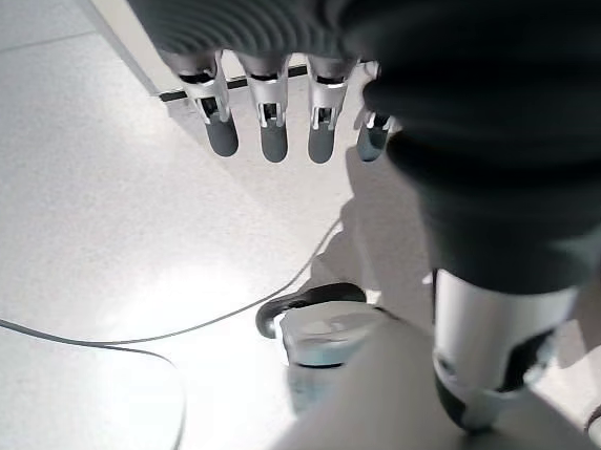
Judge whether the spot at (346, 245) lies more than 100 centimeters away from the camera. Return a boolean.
False
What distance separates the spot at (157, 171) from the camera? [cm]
Roughly 60 centimeters.
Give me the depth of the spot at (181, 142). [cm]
I'd say 61 centimeters.
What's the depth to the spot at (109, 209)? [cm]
Roughly 58 centimeters.
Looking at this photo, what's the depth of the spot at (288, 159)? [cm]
About 62 centimeters.
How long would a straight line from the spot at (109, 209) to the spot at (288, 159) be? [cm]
They're about 34 centimeters apart.
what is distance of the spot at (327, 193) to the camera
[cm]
Close to 62 centimeters.
